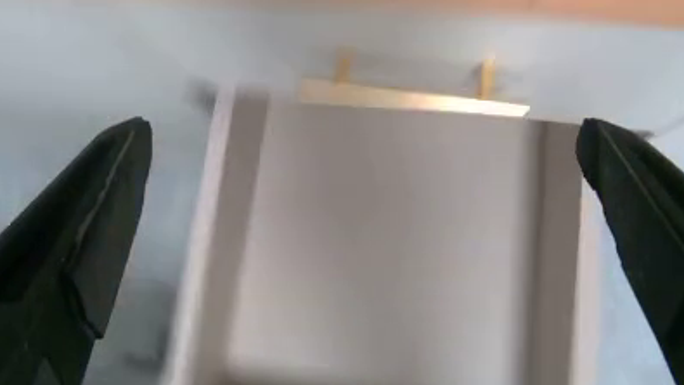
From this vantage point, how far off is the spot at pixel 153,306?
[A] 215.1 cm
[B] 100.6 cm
B
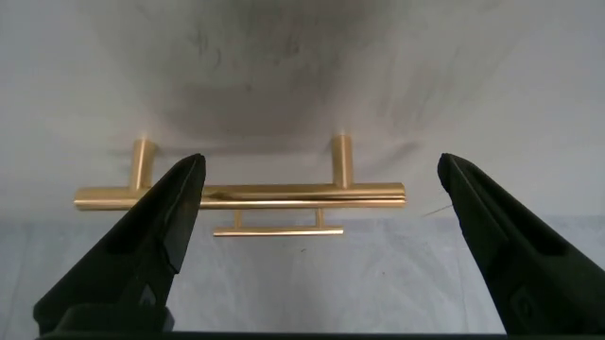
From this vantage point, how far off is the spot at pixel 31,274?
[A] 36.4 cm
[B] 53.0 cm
B
